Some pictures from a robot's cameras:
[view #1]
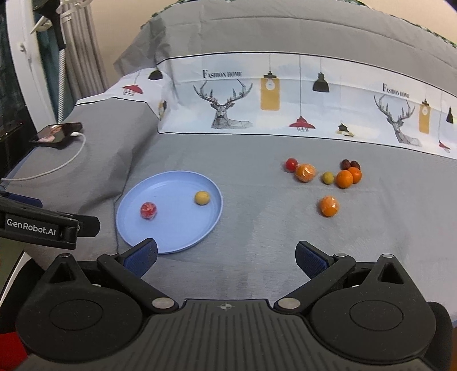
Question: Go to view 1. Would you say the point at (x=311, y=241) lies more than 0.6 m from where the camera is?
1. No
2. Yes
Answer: 1

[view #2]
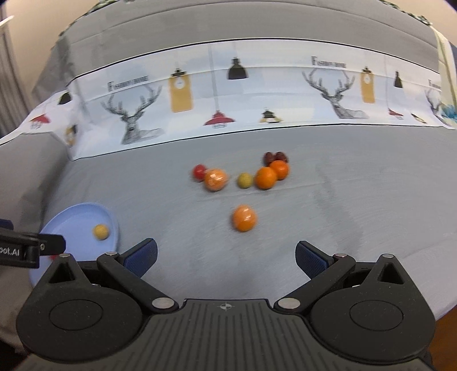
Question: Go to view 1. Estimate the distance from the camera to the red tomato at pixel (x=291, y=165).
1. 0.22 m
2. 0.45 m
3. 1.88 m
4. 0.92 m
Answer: 2

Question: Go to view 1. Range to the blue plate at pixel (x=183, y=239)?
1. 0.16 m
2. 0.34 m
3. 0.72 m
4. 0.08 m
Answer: 2

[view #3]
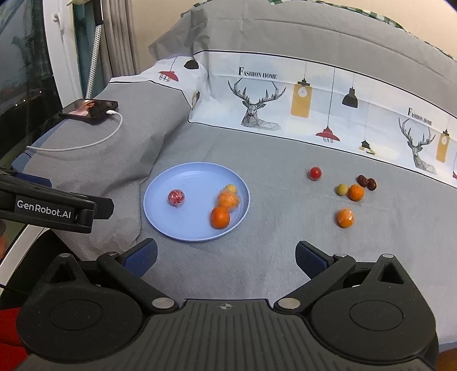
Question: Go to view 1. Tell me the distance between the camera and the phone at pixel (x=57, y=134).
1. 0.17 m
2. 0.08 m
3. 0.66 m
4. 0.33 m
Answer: 4

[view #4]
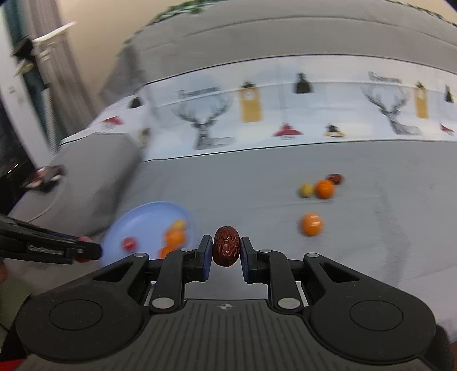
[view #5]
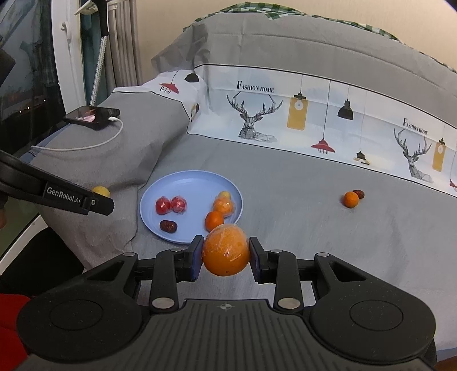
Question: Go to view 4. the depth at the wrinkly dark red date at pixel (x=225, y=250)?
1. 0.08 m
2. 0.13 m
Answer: 2

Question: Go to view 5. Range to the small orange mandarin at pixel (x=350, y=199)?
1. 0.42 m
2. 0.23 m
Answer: 1

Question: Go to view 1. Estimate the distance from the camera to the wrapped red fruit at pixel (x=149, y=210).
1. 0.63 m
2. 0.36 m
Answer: 2

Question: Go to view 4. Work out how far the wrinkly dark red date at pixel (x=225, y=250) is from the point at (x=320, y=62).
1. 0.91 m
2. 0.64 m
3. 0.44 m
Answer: 2

